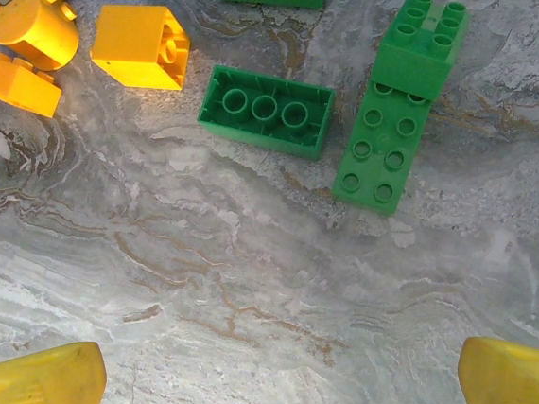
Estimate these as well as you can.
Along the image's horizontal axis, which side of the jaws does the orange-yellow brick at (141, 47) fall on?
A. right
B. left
B. left

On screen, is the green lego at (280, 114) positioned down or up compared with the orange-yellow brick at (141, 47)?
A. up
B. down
B. down

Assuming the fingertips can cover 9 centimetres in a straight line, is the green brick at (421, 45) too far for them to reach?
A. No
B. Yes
B. Yes

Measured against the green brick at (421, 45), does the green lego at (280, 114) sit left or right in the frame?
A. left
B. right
A. left

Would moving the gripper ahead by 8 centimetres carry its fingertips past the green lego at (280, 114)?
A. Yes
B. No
B. No

